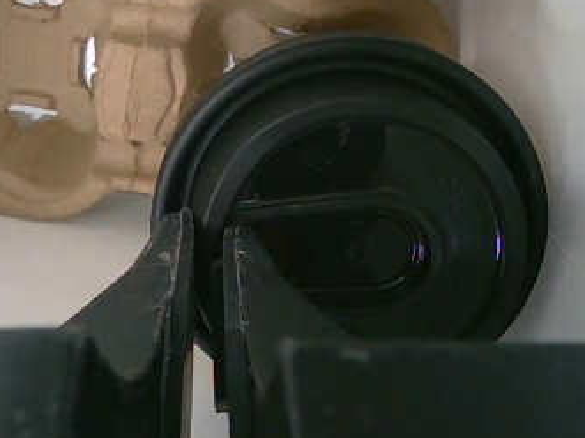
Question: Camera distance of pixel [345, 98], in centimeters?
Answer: 13.9 cm.

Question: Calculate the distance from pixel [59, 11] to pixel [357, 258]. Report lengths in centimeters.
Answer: 18.3 cm.

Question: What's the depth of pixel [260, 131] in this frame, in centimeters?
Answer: 13.8 cm.

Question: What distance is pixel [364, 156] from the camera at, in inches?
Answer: 5.7 in.

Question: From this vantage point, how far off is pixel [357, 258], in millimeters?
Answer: 153 mm.

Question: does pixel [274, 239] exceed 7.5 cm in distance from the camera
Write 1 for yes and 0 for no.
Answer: 1

